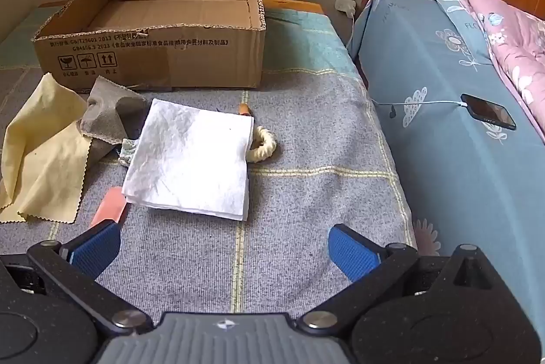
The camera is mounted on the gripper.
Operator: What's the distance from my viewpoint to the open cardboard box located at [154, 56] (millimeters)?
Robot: 319 mm
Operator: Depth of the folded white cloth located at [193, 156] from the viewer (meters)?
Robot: 0.270 m
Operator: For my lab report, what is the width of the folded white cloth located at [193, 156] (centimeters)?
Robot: 9.2 cm
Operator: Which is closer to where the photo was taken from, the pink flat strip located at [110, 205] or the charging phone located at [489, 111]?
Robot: the pink flat strip
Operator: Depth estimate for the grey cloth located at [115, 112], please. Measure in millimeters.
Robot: 279 mm
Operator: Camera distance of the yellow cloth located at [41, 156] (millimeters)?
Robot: 266 mm
